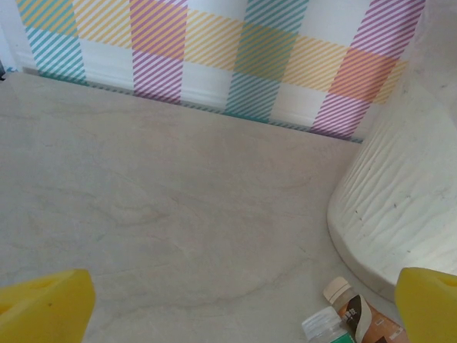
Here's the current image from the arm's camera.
1. One statement says the small white-capped bottle @ (327,335) is right of the image centre; another says it is left. Which should be rejected, the first or the second?
the second
2. From the camera's view, does the brown bottle @ (378,335) add to the count of things on the gripper's right side?
yes
3. If the image were cropped to keep only x >= width / 2, would the brown bottle @ (378,335) be cut out?
no
